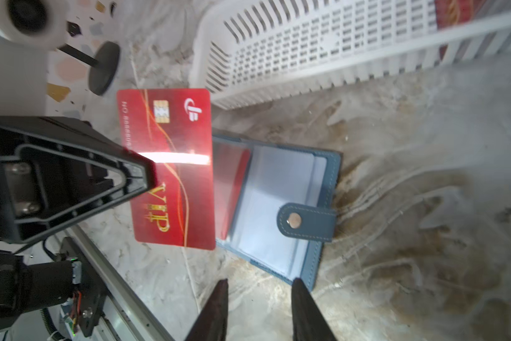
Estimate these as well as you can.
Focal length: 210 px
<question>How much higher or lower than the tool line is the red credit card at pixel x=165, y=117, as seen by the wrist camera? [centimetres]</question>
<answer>6.0 cm up</answer>
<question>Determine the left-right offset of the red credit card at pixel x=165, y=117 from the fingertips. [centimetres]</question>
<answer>4.9 cm left</answer>
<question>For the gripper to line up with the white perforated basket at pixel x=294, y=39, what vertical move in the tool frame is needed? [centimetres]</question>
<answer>10.2 cm up</answer>
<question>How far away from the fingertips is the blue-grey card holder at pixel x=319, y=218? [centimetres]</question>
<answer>6.8 cm</answer>
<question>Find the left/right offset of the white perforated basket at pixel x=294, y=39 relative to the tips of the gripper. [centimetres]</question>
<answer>3.7 cm right</answer>
